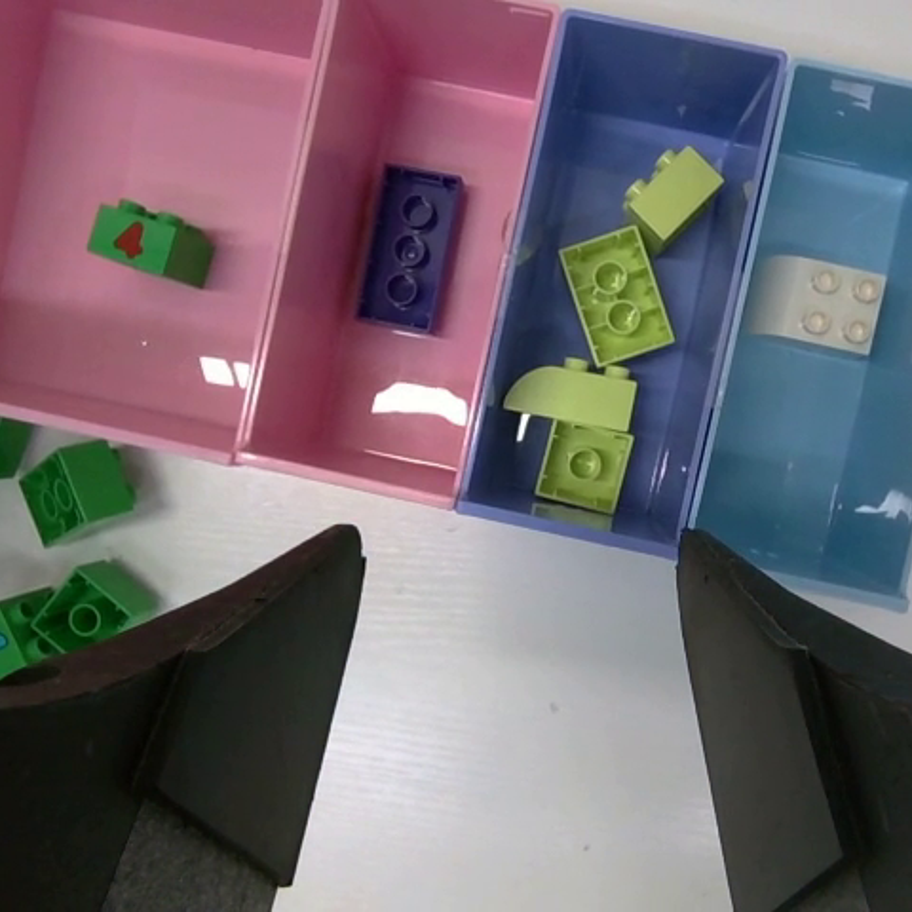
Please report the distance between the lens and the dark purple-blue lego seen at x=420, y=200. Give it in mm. 298 millimetres.
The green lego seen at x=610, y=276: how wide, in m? 0.032 metres.
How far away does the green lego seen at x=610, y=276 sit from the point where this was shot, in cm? 29.5 centimetres.
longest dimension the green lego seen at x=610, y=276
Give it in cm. 4.7 centimetres.
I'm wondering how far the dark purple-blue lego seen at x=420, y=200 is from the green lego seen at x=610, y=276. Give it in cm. 8.2 centimetres.
